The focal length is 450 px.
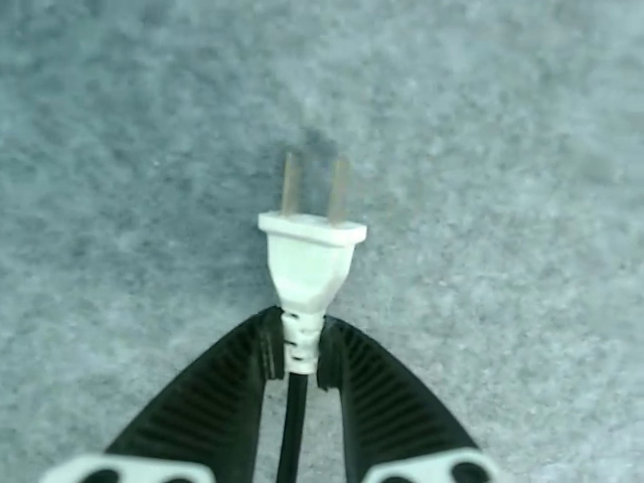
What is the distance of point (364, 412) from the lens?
9.1 centimetres

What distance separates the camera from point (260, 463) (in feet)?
0.496

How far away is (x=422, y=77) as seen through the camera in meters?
0.100

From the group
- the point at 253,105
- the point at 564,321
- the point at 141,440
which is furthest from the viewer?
the point at 564,321

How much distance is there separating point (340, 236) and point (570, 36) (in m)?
0.064

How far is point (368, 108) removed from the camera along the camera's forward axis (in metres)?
0.102

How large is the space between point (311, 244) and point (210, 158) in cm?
3.2

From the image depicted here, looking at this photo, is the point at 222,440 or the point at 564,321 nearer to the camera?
the point at 222,440

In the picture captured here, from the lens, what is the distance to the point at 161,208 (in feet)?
0.370

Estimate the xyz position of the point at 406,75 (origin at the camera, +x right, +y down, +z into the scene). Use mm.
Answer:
(16, -36, 99)

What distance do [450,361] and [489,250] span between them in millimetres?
37

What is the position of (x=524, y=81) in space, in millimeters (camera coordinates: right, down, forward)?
(42, -35, 99)

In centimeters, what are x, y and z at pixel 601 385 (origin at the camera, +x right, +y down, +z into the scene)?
(7.9, 4.3, 13.5)

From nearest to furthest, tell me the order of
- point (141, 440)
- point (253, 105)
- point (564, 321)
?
point (141, 440)
point (253, 105)
point (564, 321)

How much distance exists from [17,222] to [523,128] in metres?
0.125

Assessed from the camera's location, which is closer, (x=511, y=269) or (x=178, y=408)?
(x=178, y=408)

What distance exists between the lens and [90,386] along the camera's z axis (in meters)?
0.138

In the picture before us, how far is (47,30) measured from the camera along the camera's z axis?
0.316 feet

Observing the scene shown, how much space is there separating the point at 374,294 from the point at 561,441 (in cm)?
8.2

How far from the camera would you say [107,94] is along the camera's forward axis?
0.333 feet

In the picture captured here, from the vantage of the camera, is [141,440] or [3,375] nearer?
[141,440]

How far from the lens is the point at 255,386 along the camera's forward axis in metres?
0.101
